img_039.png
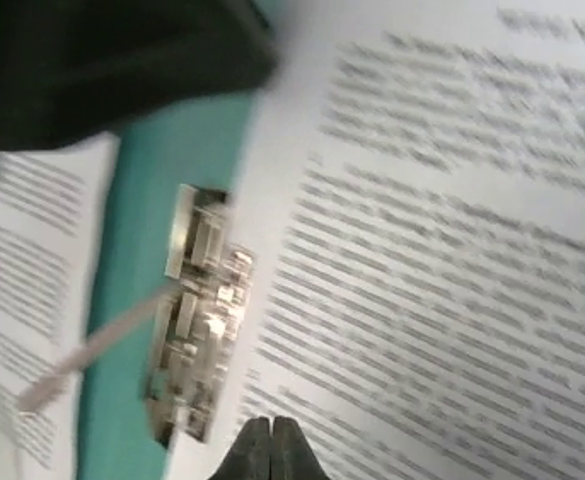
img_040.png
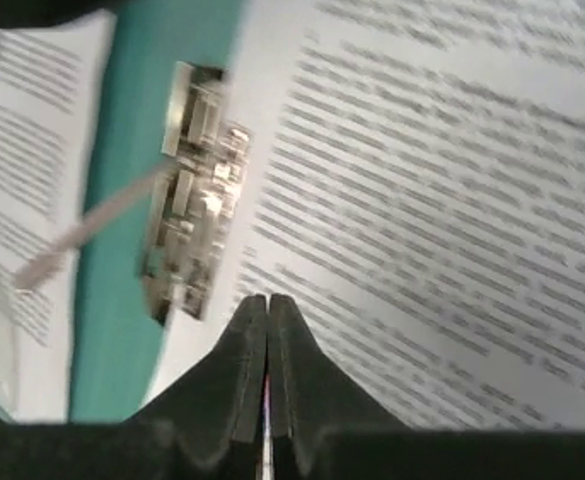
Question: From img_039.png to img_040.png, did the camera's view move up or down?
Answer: Down.

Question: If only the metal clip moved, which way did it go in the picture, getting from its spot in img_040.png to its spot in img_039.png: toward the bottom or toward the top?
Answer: Toward the bottom.

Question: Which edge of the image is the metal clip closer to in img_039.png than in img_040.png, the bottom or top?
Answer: Bottom.

